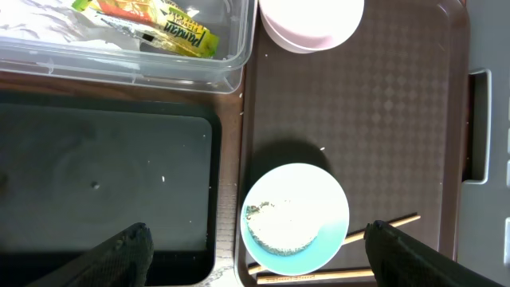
How wide do my fingers need to spread to hold the light-blue bowl?
A: 25.1 centimetres
B: 11.8 centimetres
B

From the light-blue bowl at (301, 178), how far is the black tray at (100, 146)?
A: 6.8 centimetres
B: 12.5 centimetres
C: 3.7 centimetres
D: 23.1 centimetres
D

What depth would a depth sensor at the camera report for the black tray at (100, 146)?
A: 62.6 centimetres
B: 28.5 centimetres
C: 137.3 centimetres
B

